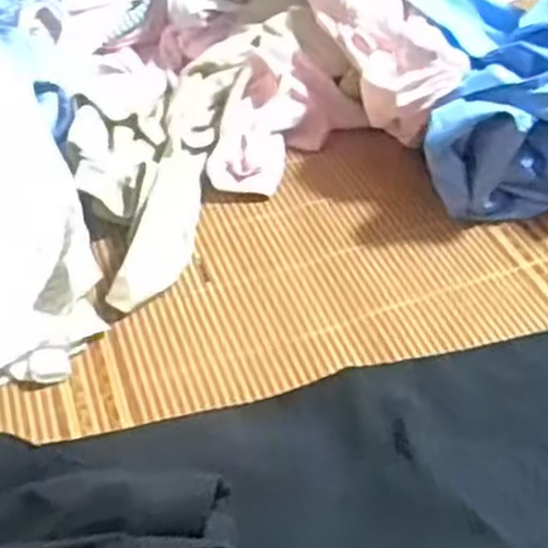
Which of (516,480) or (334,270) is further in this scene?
(334,270)

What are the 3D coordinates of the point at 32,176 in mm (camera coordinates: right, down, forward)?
(-184, -75, 690)

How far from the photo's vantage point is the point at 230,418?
584 millimetres

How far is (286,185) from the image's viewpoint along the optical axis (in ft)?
2.597

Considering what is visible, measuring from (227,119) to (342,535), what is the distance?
1.364 ft

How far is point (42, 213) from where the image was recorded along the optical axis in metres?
0.681

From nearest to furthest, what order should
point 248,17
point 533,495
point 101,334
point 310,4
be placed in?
1. point 533,495
2. point 101,334
3. point 310,4
4. point 248,17

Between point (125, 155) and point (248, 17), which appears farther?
point (248, 17)

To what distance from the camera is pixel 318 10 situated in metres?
0.814

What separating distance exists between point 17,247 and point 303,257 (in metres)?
0.221

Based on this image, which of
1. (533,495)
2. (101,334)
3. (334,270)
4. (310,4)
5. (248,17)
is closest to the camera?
(533,495)

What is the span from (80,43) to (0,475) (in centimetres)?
56.1

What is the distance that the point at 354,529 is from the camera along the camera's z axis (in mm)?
506

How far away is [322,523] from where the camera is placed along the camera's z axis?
0.512 metres

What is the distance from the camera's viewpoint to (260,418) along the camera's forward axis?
23.00 inches

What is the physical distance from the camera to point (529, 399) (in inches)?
23.33

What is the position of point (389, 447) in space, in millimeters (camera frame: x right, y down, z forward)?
(70, 103, 556)

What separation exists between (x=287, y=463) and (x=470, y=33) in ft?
1.717

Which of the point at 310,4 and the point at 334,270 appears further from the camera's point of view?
the point at 310,4

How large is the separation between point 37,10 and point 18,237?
0.329m

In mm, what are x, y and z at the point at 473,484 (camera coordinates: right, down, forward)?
(114, 119, 526)

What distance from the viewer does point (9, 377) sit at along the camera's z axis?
0.633 meters

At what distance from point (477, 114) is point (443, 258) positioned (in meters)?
0.122
